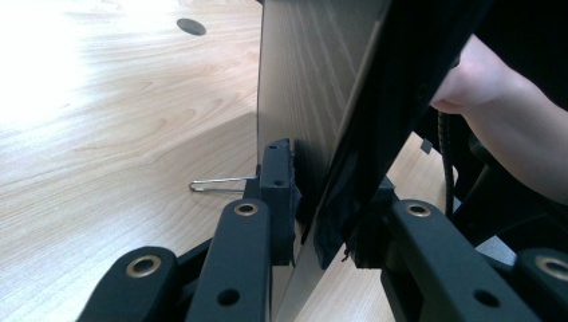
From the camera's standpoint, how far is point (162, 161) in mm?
306

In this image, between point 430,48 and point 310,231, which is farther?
point 310,231

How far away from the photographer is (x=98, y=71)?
345 mm

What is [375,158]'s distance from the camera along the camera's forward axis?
0.067 meters

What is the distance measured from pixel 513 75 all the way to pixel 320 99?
269 mm

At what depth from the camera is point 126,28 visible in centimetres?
41.7

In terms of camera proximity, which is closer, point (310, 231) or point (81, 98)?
point (310, 231)

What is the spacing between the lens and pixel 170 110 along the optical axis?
0.355 m

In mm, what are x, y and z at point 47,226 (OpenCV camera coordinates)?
(-186, 51, 227)

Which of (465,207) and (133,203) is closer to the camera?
(133,203)

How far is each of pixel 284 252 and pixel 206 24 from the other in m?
0.531

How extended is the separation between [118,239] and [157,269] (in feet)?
0.719

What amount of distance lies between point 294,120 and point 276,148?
31mm

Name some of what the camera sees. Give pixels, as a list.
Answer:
- thin wire clip (217,183)
- board (302,87)

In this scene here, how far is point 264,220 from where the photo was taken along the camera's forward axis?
0.071m

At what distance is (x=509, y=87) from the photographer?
0.258 metres

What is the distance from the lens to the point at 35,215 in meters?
0.228

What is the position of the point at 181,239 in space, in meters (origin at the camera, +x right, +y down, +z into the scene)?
(-0.093, 0.071, 0.265)
